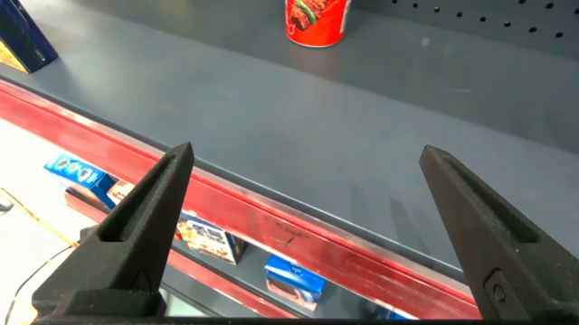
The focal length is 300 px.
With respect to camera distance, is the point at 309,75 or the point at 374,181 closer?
the point at 374,181

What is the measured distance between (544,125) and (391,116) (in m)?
0.121

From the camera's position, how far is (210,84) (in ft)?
0.832

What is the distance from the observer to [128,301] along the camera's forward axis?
2.41 inches

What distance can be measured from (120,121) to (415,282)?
233 mm

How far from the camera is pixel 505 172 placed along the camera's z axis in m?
0.204

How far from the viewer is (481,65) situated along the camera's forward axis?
0.908 ft

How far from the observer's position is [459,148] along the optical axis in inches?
8.51

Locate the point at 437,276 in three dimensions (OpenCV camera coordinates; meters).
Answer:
(0.083, 0.064, 0.162)

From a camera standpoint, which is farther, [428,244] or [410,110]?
[410,110]

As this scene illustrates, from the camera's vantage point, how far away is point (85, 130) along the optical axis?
224 millimetres

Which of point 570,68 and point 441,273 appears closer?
point 441,273

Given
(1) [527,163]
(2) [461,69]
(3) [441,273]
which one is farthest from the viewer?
(2) [461,69]

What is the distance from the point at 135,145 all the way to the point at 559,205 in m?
0.291

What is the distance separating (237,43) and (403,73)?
6.28 inches

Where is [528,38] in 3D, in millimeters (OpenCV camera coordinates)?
(262, -134, 319)

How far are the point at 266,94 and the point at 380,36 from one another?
145 mm

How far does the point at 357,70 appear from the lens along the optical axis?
267 millimetres

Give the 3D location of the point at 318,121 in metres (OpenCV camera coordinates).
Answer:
(0.024, -0.031, 0.230)

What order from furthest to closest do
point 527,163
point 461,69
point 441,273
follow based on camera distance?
point 461,69
point 527,163
point 441,273

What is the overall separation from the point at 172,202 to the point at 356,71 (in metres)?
0.218

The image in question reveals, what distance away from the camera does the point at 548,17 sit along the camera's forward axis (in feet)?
0.988

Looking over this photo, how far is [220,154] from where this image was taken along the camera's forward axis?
0.211 m
